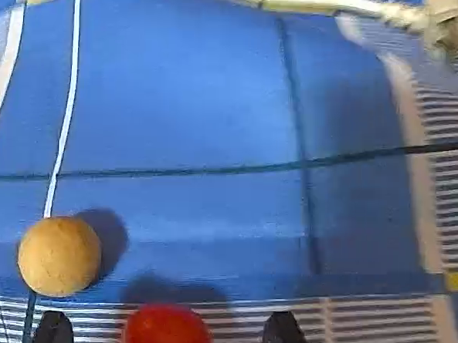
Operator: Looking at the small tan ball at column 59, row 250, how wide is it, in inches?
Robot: I'd put it at 1.0 in.
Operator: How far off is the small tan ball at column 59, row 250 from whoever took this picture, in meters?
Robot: 0.136 m or so.
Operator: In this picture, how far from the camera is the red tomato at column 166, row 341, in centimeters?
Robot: The camera is 11.7 cm from the red tomato at column 166, row 341.
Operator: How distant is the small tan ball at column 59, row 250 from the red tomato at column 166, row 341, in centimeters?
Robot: Somewhere around 4.2 cm.
